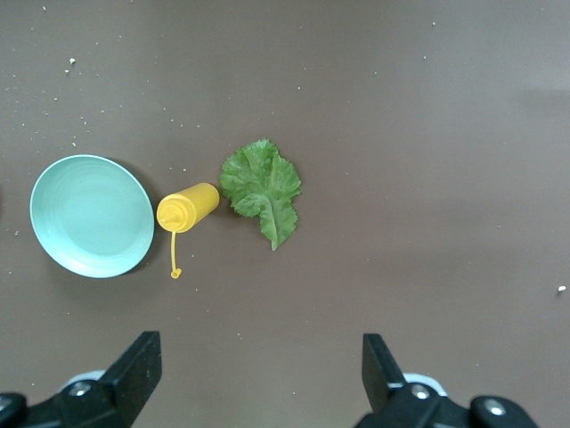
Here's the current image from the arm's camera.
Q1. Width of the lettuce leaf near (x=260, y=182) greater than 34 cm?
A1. Nope.

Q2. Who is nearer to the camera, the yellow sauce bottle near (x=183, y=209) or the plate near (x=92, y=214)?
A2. yellow sauce bottle

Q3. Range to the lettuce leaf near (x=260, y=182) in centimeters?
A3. 53.5

